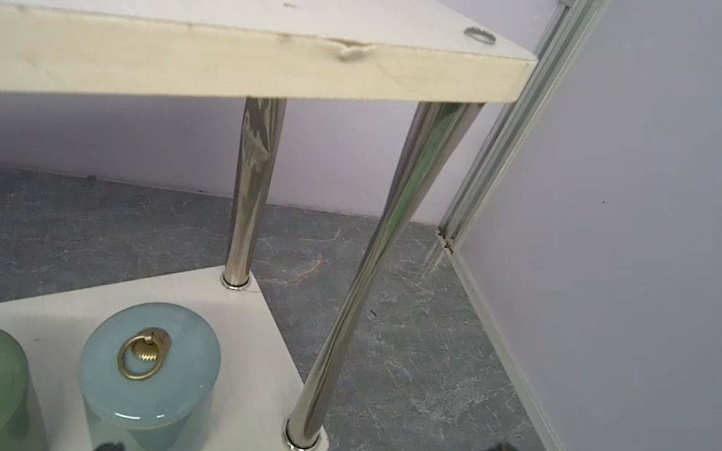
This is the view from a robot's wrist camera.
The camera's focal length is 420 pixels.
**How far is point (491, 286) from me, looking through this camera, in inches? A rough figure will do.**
Looks like 26 in.

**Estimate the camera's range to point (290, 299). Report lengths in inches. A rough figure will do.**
Maybe 20 in.

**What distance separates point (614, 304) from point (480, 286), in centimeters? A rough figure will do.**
It's about 21 cm.

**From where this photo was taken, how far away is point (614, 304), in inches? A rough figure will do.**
The depth is 19 in.

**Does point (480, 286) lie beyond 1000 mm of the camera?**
no

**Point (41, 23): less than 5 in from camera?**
yes

